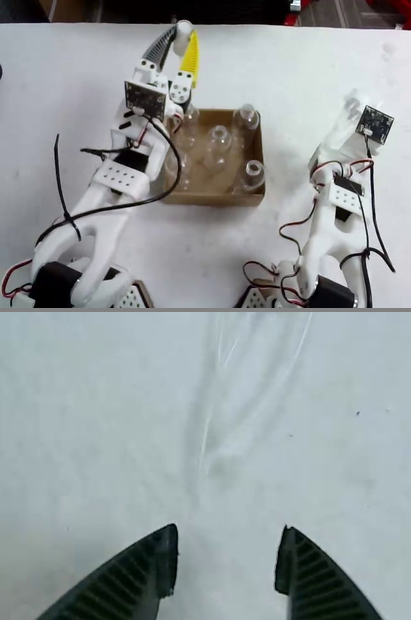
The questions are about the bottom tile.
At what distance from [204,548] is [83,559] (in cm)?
5.2

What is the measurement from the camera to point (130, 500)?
0.626 ft

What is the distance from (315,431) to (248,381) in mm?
39

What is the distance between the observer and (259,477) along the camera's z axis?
18.9 cm

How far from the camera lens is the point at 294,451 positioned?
19.2 cm

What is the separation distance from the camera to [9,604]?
0.590 ft

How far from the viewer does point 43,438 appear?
0.672ft

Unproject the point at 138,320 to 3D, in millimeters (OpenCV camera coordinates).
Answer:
(-33, -71, 222)

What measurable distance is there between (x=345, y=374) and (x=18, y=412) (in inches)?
6.01

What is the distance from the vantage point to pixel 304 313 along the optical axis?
0.215 meters

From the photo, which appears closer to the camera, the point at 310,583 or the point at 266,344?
the point at 310,583

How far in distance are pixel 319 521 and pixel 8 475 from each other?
0.457ft

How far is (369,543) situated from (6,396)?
0.585ft

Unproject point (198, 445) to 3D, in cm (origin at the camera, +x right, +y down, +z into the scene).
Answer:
(-0.3, -0.9, 19.7)

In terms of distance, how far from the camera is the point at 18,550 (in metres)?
0.187

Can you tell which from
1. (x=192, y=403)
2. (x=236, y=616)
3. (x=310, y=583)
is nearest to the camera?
(x=310, y=583)

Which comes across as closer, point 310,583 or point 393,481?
point 310,583

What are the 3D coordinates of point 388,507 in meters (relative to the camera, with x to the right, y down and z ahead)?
(0.075, 0.017, 0.180)

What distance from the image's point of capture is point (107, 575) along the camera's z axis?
109mm

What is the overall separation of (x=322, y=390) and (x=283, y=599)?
0.311ft

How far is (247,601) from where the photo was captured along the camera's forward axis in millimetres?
172

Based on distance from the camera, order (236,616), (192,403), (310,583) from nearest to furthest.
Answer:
(310,583) → (236,616) → (192,403)

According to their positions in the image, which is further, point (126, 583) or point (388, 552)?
point (388, 552)
